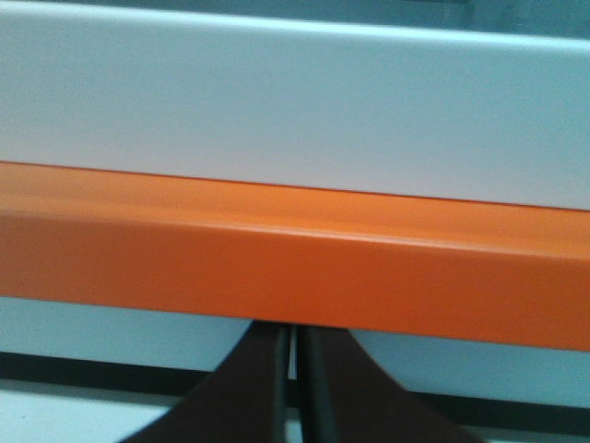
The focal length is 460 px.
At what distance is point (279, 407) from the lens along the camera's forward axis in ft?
0.21

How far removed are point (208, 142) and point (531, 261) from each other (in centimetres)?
7.2

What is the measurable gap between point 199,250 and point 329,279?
0.089 ft

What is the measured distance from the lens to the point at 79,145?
4.35 inches

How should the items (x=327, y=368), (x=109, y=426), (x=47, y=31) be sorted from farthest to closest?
(x=109, y=426) → (x=47, y=31) → (x=327, y=368)

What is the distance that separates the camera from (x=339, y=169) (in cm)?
10.6

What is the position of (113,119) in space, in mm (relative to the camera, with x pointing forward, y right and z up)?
(106, -43, 20)

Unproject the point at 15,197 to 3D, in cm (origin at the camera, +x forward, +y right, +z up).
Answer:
(10.0, -6.2, 0.2)

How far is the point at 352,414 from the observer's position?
0.210ft

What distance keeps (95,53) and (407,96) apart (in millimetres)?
68

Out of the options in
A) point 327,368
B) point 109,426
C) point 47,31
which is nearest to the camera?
point 327,368

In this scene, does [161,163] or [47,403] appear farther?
[47,403]

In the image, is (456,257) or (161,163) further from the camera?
(161,163)

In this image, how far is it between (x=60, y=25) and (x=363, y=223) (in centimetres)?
7.6

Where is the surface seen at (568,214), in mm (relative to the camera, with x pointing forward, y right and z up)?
(104, 60, -2)

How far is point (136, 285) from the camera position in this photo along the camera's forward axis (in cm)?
9.6

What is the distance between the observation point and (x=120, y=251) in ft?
0.31

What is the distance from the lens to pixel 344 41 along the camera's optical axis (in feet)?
0.30

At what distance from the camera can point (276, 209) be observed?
0.10 metres

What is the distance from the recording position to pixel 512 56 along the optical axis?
3.56 inches

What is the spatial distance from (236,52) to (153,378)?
4.71 inches

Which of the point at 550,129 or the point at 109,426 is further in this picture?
the point at 109,426

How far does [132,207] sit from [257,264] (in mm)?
30
